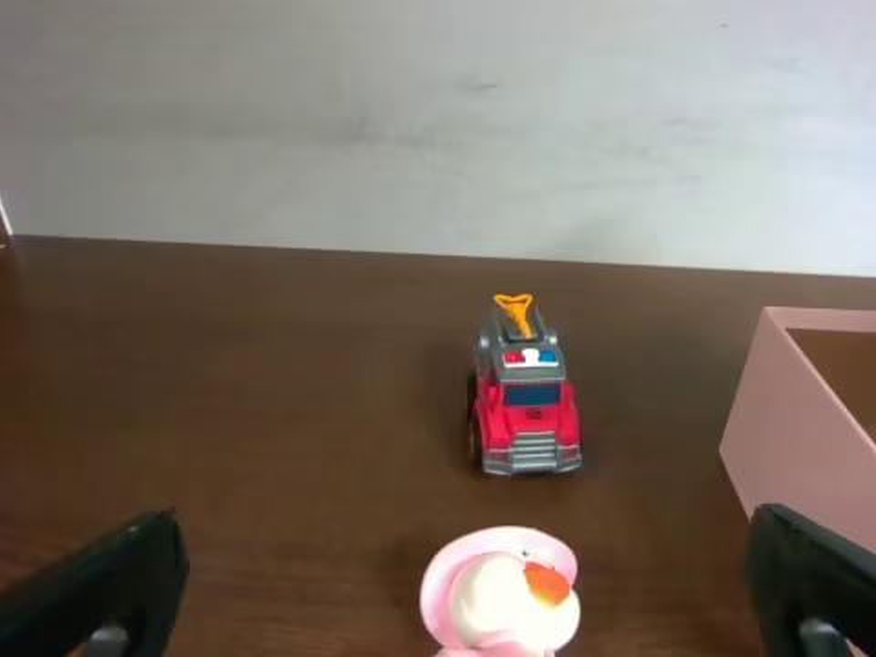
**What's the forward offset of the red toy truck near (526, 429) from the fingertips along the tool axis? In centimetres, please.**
20.5 centimetres

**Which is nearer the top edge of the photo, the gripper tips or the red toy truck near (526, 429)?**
the red toy truck near (526, 429)

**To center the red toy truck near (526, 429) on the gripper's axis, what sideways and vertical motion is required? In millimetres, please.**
33 millimetres right, 125 millimetres down

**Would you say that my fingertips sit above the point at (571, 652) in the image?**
yes

